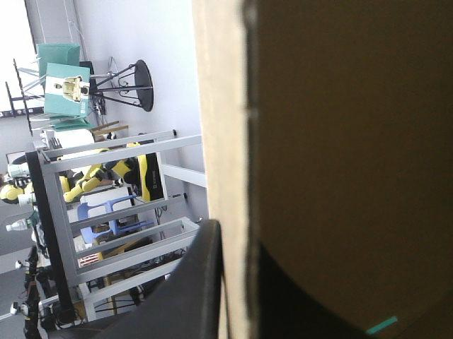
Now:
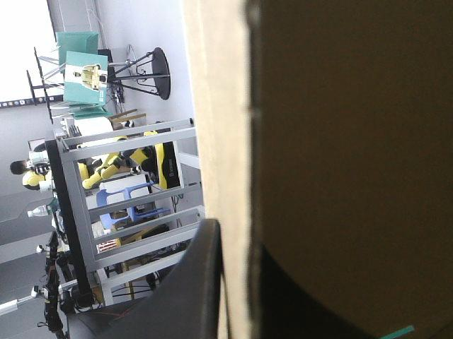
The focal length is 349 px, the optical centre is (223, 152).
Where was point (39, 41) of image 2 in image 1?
[19, 53]
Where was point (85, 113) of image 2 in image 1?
[66, 125]
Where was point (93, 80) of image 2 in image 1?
[75, 91]
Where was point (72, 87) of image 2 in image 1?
[53, 99]
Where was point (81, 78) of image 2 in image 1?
[62, 90]
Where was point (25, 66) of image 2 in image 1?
[4, 78]
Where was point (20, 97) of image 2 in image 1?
out of view
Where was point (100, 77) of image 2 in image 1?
[82, 89]
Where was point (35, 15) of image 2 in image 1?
[15, 26]
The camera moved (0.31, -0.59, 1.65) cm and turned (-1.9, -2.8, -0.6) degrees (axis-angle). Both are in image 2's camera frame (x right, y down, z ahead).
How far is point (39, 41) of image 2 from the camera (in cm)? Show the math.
Match in image 1: (19, 53)
Lens distortion: small
Without the rotation = (19, 53) rotated by (1.9, 2.8, 0.6) degrees = (40, 41)
Shift in x = 40 - 39 = 1 px, too small to triangulate
Estimated depth ≈ 431.3 cm
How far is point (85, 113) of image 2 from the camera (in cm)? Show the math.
Match in image 1: (66, 125)
Lens distortion: small
Without the rotation = (66, 125) rotated by (1.9, 2.8, 0.6) degrees = (86, 112)
Shift in x = 86 - 85 = 1 px, too small to triangulate
Estimated depth ≈ 359.0 cm
